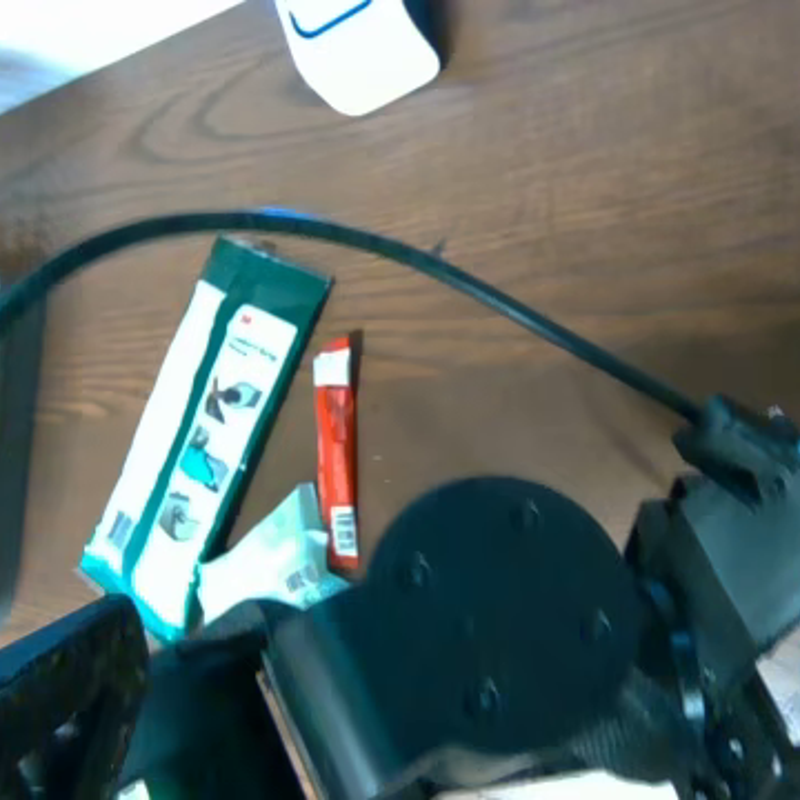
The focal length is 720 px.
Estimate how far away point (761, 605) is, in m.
0.200
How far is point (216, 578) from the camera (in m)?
0.510
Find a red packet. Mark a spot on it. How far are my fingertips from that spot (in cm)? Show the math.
Where the fingertips would meet: pixel (500, 661), depth ≈ 9.5 cm
Red packet: pixel (334, 363), depth ≈ 49.5 cm
Ahead = object depth - fingertip depth = 49.5 - 9.5 = 40.0 cm
Right of the fingertips ≈ -11.5 cm
Down from the fingertips ≈ -5.8 cm
Straight-line distance = √(ahead² + right² + down²) = √(40.0² + (-11.5)² + (-5.8)²) = 42.0 cm
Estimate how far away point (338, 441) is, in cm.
48.9
